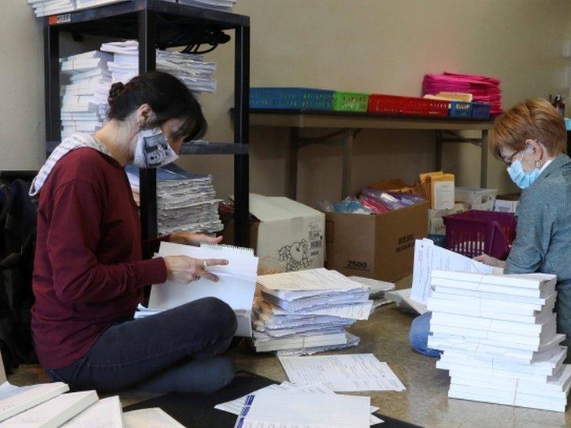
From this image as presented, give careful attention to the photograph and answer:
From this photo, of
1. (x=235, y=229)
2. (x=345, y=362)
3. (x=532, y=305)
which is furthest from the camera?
(x=235, y=229)

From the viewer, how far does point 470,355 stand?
2.14 m

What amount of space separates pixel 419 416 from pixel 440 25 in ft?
12.9

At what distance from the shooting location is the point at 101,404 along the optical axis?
1.85 m

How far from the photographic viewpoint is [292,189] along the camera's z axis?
4207mm

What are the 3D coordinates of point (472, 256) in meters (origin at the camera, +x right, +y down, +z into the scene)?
(0.96, 0.22, 3.81)

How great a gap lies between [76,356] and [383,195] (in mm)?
2475

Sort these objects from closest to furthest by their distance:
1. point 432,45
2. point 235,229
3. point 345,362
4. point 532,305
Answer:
point 532,305
point 345,362
point 235,229
point 432,45

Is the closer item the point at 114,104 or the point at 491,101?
the point at 114,104

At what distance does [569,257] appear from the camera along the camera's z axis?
224cm

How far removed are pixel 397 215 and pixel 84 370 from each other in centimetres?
207

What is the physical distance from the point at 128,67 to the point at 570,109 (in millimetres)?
6111

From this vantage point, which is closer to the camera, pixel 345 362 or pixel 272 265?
pixel 345 362

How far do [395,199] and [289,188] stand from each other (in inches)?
23.8

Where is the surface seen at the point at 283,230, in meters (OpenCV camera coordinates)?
(-0.01, 0.07, 3.31)

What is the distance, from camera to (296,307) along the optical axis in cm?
247

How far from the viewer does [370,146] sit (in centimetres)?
487

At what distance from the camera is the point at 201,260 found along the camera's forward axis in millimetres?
2202

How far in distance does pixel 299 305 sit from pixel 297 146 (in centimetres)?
184

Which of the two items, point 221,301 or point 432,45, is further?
point 432,45

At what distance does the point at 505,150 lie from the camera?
95.4 inches

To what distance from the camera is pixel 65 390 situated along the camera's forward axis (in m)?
1.91

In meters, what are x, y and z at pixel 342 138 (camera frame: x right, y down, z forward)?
(0.32, -0.43, 4.23)
